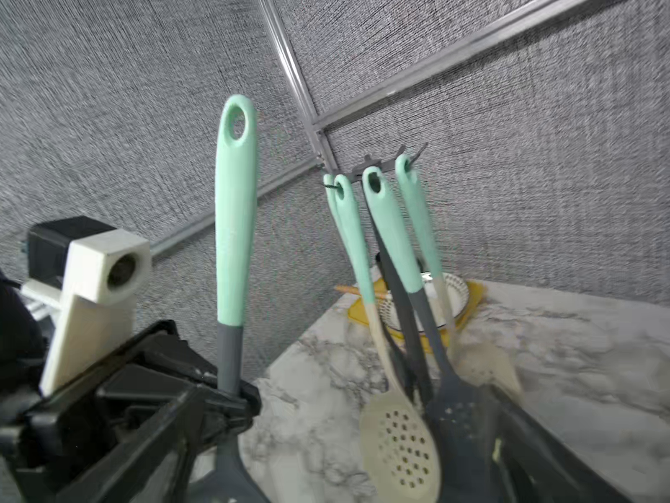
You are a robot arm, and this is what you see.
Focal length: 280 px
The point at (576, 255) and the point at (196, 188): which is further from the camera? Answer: Of the point at (576, 255) and the point at (196, 188), the one with the larger depth is the point at (196, 188).
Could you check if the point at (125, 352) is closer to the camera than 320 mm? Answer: yes
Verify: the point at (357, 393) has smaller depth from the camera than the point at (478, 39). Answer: no
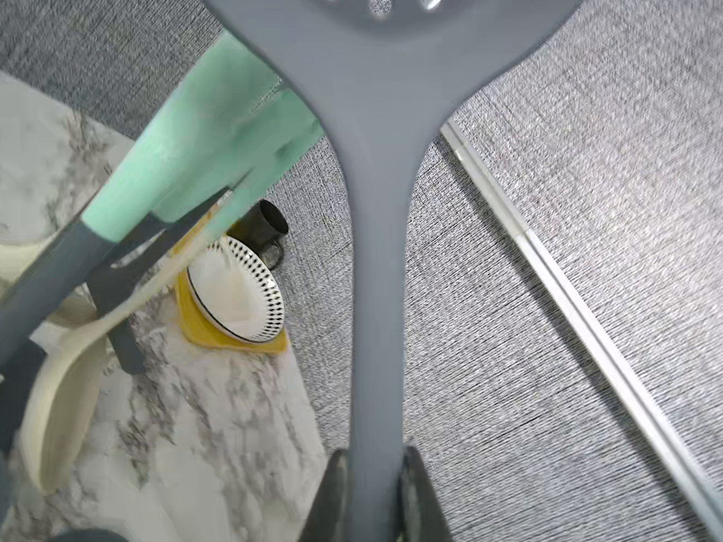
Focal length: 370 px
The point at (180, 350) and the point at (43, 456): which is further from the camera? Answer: Of the point at (180, 350) and the point at (43, 456), the one with the larger depth is the point at (180, 350).
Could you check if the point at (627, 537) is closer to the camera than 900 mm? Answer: yes
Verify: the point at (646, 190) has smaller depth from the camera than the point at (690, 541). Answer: no
